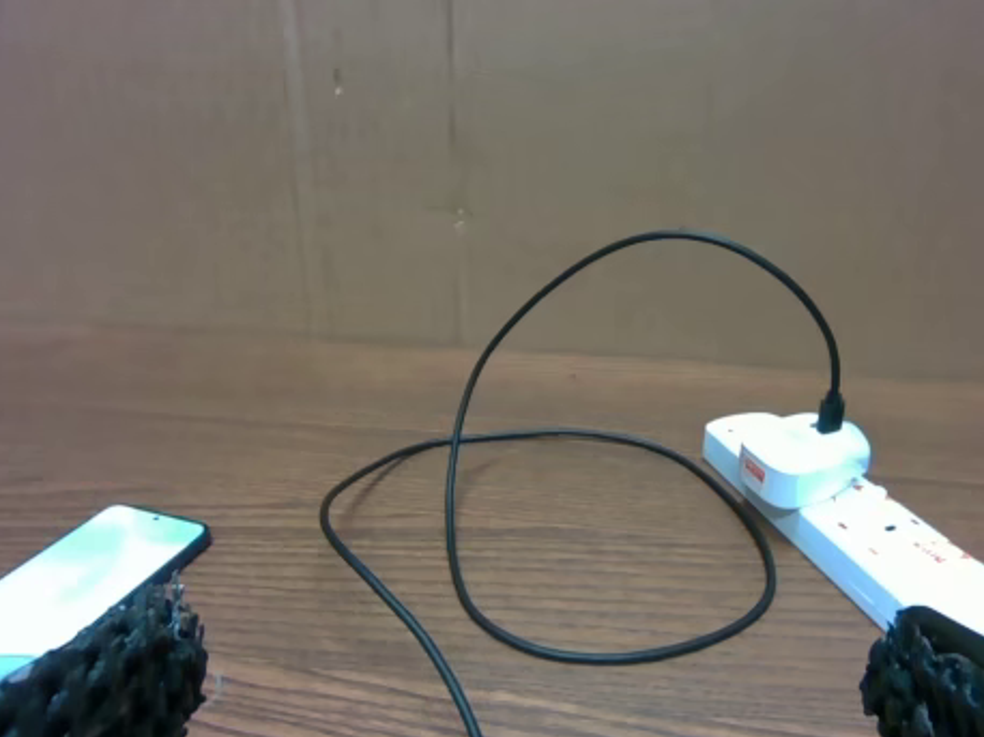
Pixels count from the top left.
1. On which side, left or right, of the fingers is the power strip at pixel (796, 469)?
right
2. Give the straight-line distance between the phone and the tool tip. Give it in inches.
14 in
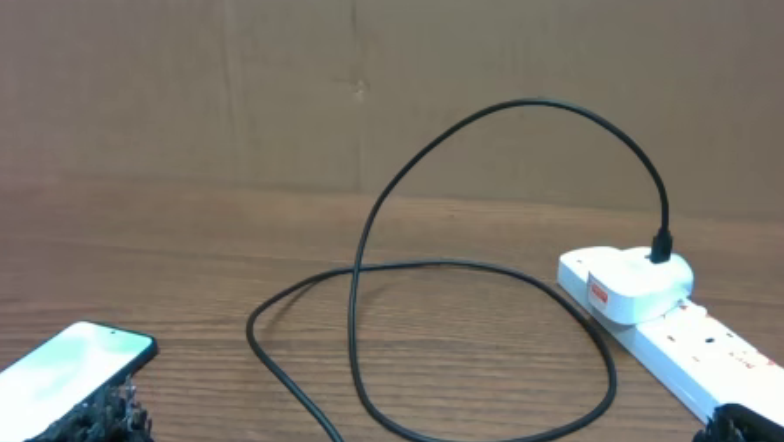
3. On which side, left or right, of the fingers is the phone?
left
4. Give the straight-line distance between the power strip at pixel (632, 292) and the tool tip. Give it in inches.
12 in
